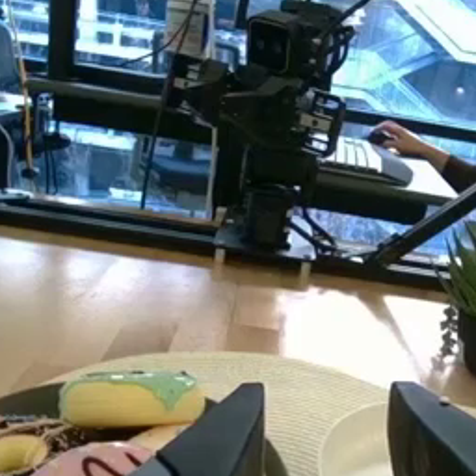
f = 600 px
(1) Edge to edge, how wide is the green donut at (132, 396)?
Solution: Around 3.2 cm across.
(2) how long is the thing, the green donut at (132, 396)
Solution: 8.0 cm, roughly.
(3) Distance of the green donut at (132, 396) from the lens?
Solution: Around 32.7 cm.
